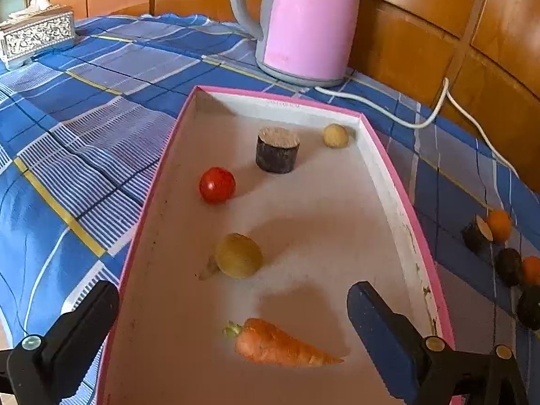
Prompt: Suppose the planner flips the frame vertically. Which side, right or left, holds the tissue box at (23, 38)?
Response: left

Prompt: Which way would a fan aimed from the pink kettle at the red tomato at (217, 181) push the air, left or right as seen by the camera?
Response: left

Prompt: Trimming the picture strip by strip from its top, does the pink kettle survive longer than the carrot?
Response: no

